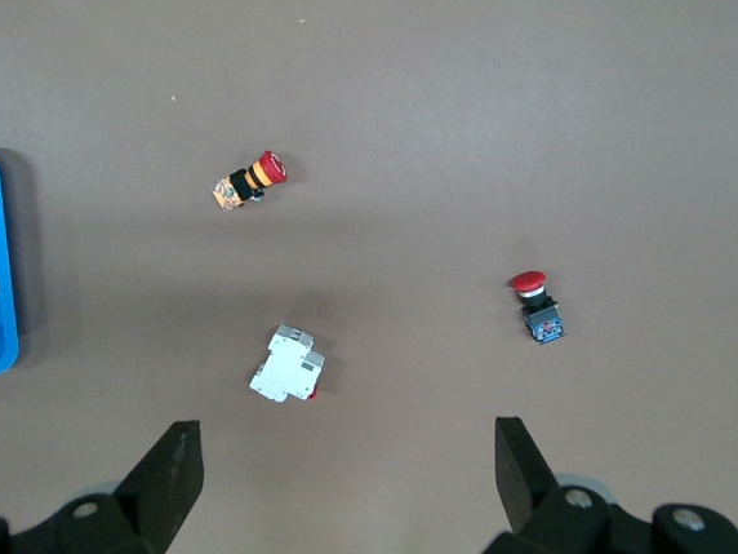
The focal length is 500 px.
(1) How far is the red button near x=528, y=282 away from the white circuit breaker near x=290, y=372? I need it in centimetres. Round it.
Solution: 29 cm
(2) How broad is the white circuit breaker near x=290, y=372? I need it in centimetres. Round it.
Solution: 6 cm
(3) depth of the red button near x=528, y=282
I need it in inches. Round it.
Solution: 22 in
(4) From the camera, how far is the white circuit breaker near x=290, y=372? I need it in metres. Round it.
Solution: 0.57 m
